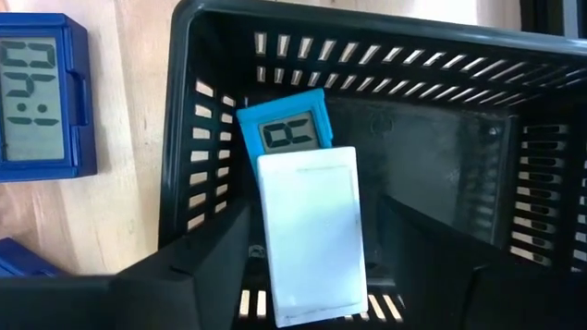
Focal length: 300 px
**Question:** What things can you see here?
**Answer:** A black basket, blue digital devices, a white rectangular object and a wooden surface.

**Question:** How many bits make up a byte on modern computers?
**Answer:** Eight bits.

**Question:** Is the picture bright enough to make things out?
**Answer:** Yes, the scene is well lit, though the dark shapes at the bottom are blurry.

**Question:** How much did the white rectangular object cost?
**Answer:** I can't tell from the photo.

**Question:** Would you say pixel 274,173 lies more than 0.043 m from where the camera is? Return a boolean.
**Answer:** true

